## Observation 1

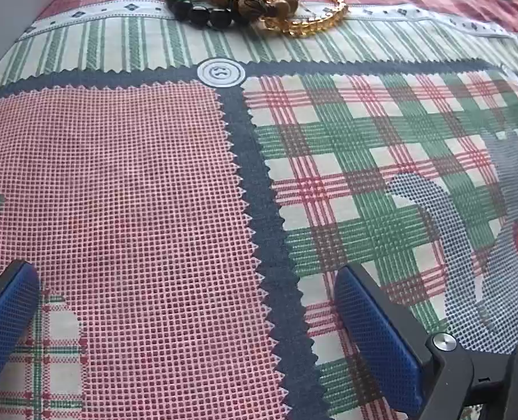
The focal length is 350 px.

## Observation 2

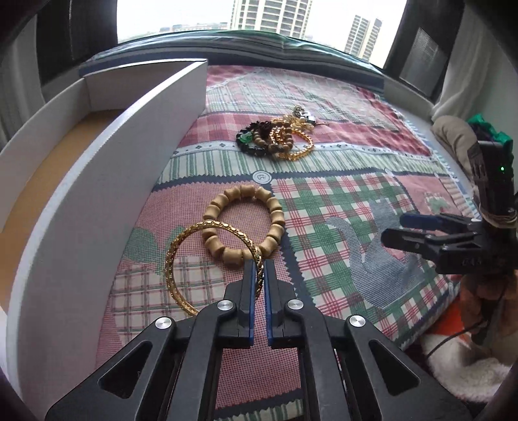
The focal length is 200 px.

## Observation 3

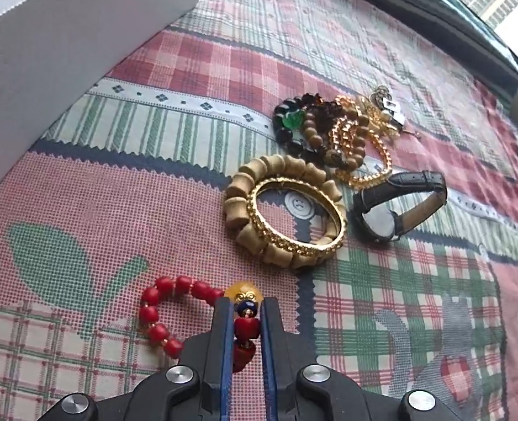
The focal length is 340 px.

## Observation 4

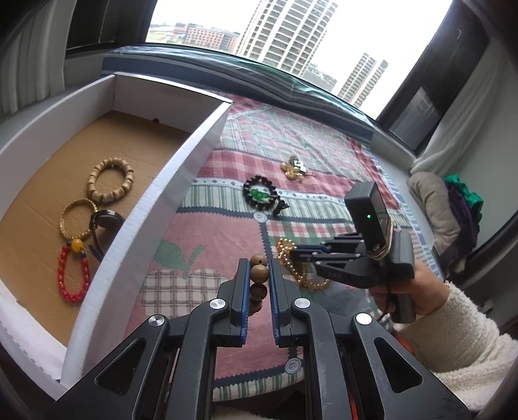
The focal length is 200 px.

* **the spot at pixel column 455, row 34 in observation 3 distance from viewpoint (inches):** 24.4
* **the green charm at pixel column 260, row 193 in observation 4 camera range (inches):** 14.5
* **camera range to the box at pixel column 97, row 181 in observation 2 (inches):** 4.4
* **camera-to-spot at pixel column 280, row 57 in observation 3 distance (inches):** 13.4
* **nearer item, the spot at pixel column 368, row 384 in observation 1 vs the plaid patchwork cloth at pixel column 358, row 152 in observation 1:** spot at pixel column 368, row 384 in observation 1
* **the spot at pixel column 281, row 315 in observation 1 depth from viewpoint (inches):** 4.5
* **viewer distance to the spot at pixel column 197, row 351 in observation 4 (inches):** 2.0
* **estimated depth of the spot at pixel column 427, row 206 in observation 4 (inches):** 30.3
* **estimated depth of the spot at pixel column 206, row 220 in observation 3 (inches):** 8.2
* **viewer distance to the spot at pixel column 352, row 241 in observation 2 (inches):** 8.5
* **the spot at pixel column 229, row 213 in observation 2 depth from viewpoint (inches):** 8.4
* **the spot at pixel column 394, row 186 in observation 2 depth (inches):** 11.1
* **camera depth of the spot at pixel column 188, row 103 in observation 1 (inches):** 6.0
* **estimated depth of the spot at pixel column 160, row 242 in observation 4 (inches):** 9.5
